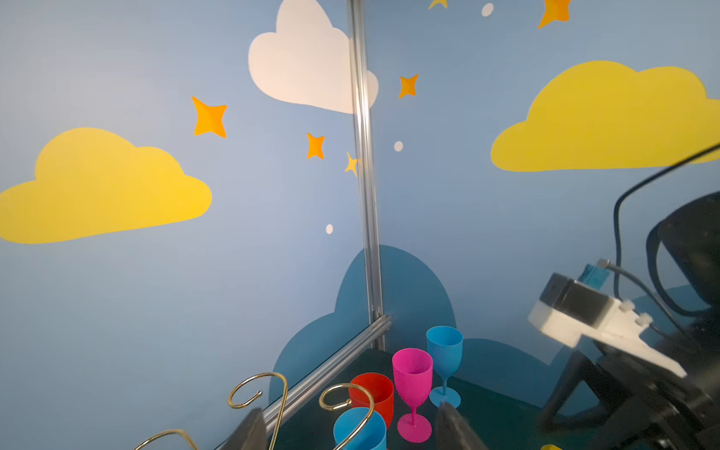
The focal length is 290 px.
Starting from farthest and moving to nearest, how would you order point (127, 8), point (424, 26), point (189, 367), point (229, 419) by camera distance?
point (424, 26) > point (229, 419) > point (189, 367) > point (127, 8)

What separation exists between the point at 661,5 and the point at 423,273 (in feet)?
2.030

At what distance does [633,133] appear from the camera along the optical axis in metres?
0.534

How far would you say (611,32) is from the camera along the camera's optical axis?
0.535 m

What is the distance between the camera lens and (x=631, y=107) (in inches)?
20.95

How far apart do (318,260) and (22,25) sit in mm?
559

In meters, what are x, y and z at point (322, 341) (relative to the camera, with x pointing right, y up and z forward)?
(-0.102, -0.298, 0.750)

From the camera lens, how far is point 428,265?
2.636 ft

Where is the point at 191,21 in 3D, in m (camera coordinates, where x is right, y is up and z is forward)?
(-0.264, 0.294, 0.470)

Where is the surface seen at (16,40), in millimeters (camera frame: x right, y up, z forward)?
(-377, 190, 324)

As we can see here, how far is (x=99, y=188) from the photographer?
1.231ft

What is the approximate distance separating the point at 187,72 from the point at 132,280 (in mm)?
310

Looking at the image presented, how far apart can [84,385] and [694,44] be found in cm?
99.9

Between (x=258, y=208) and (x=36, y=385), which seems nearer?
(x=36, y=385)

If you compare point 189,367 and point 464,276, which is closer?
point 189,367

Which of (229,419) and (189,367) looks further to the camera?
(229,419)

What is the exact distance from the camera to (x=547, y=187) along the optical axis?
617 mm

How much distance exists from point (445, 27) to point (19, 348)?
876mm

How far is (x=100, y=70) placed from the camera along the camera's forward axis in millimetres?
380

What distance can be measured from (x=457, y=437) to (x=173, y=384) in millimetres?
542

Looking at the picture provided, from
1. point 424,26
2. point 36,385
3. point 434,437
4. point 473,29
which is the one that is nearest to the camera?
point 36,385

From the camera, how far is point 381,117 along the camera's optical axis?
0.806 m

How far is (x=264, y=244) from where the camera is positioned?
0.589m
